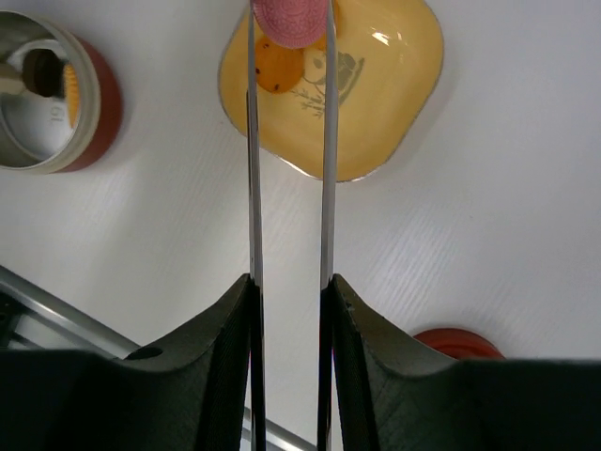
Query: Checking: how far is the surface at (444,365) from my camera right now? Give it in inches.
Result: 2.4
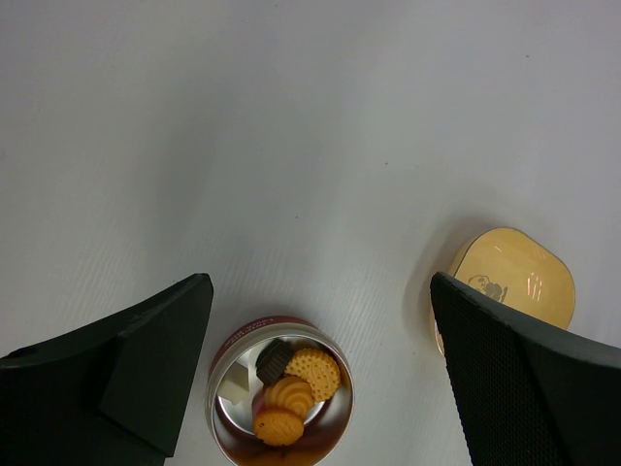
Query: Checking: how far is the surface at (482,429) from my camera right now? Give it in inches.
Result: 4.0
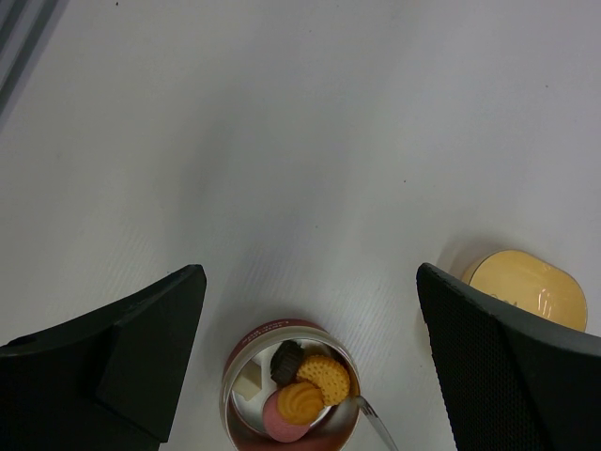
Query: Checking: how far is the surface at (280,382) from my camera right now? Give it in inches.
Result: 12.2
